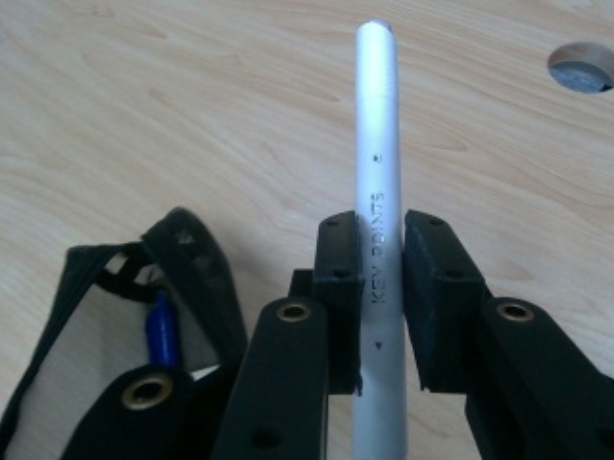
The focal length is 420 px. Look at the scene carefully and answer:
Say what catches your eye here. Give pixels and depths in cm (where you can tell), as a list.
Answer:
- blue pen (162, 332): 24.1 cm
- open black mesh pencil case (96, 336)
- pale wooden counter (127, 125): 32.9 cm
- silver-white pen (378, 173): 10.1 cm

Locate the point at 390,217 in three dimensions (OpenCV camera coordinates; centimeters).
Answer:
(2.0, -0.3, 9.9)

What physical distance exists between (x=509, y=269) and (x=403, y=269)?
6.02 inches

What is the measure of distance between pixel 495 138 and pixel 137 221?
0.793 ft

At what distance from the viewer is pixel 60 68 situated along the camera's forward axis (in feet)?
1.239

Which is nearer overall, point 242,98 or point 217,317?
point 217,317

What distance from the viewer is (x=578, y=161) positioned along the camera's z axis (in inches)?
9.56

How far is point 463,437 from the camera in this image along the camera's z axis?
0.624 feet

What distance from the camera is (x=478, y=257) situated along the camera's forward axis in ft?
0.748

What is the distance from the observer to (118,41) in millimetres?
382

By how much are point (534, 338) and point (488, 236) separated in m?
0.185

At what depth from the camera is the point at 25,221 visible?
0.303 m

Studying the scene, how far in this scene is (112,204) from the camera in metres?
0.296

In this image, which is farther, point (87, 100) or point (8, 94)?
point (8, 94)

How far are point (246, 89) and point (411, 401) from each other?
0.248 meters

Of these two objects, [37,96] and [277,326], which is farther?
[37,96]

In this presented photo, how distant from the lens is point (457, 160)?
260mm

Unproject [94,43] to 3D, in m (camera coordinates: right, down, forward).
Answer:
(-0.188, -0.167, 0.386)
